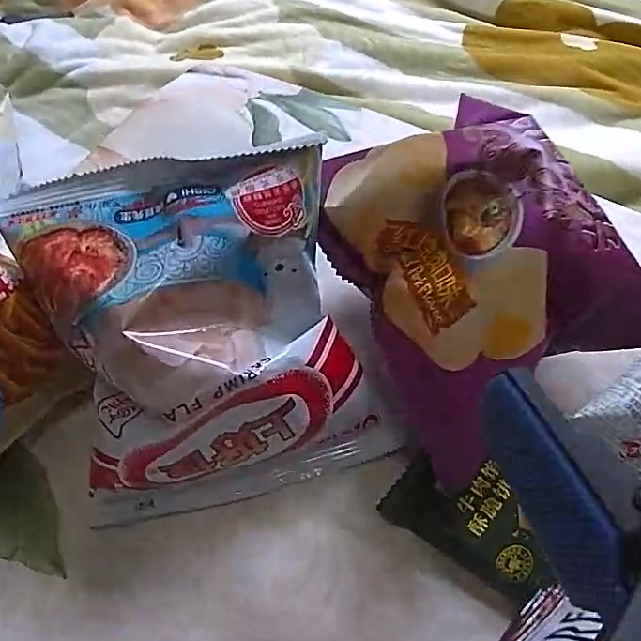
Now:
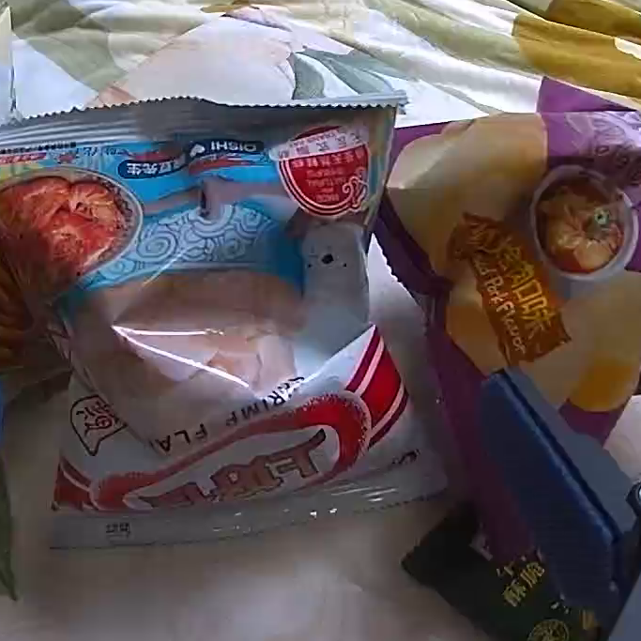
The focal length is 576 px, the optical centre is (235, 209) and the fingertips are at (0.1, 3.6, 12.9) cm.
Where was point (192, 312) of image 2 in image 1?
[181, 317]
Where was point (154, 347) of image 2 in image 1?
[154, 344]
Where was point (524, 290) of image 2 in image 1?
[438, 273]
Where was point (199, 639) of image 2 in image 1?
[220, 590]
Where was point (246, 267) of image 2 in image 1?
[217, 279]
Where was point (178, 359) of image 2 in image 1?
[173, 352]
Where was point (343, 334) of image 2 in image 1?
[300, 324]
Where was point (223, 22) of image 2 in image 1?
[187, 77]
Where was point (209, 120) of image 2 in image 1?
[178, 173]
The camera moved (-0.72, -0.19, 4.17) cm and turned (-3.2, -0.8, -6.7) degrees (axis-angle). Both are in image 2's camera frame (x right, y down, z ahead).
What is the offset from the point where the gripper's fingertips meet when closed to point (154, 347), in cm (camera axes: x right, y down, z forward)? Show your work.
Match in image 1: (154, 344)
Lens distortion: small
Corrected for the turn = (154, 344) rotated by (3.2, 0.8, 6.7) degrees = (150, 301)
Disparity in y = 301 - 347 = -46 px
Pixels from centre = 301 - 209 = 92 px
Depth = (focal length × move down - pixels from centre × move ahead) / disparity = (576 × (-0.19) - 92 × 4.17) / (-46) = (-109.44 - 383.64) / (-46) = -493.08 / (-46) = 10.7 cm
Right of the camera = (x - centre x) × depth / focal length = (154 - 235) × 10.7 / 576 = -1.5 cm
Down from the camera = (y - centre y) × depth / focal length = (347 - 209) × 10.7 / 576 = 2.6 cm
From the fingertips = (right, down, depth) - fingertips = (-1.5, 2.6, 10.7) - (0.1, 3.6, 12.9) = (-1.6, -1.0, -2.2) cm
Between the fingers? maybe
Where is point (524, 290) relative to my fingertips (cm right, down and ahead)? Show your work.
Match in image 1: (438, 273)
Lens distortion: too large to triangulate
Depth ≈ 12.8 cm
Right of the camera ≈ 7.1 cm
Down from the camera ≈ 2.0 cm
From the fingertips = (right, down, depth) - fingertips = (7.1, 2.0, 12.8) - (0.1, 3.6, 12.9) = (7.0, -1.6, -0.1) cm
Between the fingers? no
